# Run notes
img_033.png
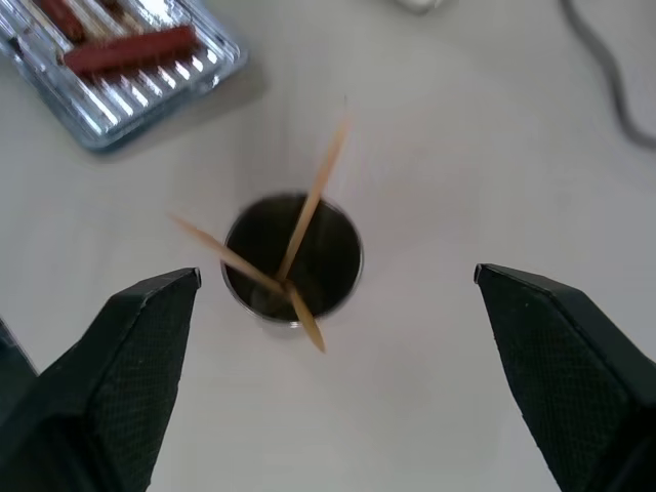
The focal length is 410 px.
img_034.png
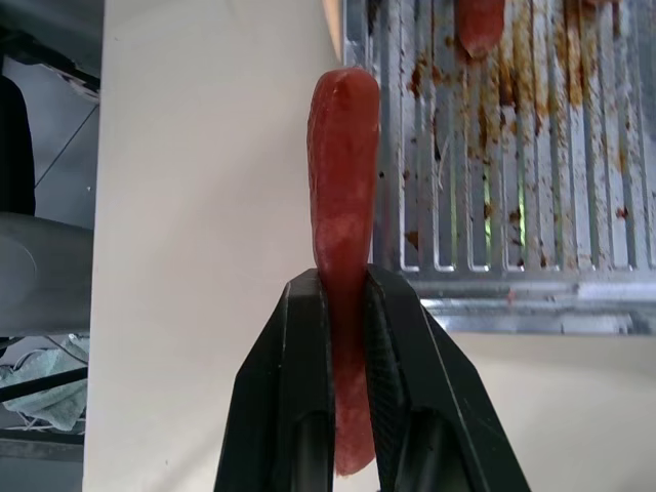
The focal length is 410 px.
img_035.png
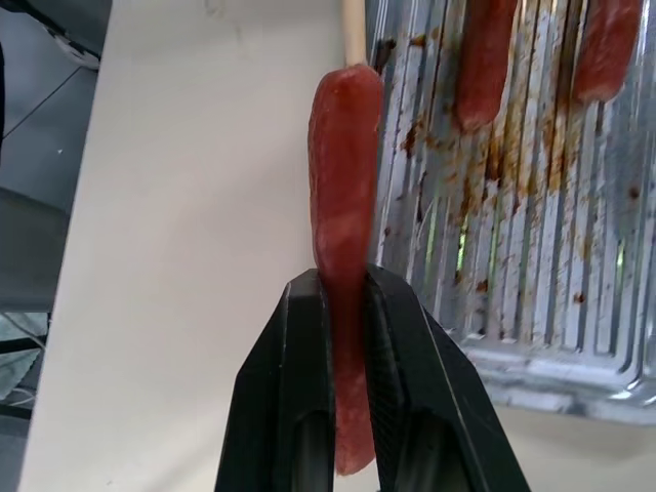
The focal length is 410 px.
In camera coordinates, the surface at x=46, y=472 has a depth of 15.0 cm.
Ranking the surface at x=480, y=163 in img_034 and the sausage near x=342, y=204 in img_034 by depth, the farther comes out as the surface at x=480, y=163 in img_034.
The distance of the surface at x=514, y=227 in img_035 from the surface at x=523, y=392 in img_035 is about 6.7 cm.
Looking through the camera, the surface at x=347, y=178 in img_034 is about 8.3 cm away.
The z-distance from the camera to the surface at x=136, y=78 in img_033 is 32.1 cm.
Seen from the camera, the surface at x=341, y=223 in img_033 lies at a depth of 20.0 cm.
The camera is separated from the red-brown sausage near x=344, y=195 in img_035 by 8.4 cm.
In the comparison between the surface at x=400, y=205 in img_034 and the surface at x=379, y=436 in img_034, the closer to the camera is the surface at x=379, y=436 in img_034.
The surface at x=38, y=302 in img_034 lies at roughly 28.8 cm from the camera.
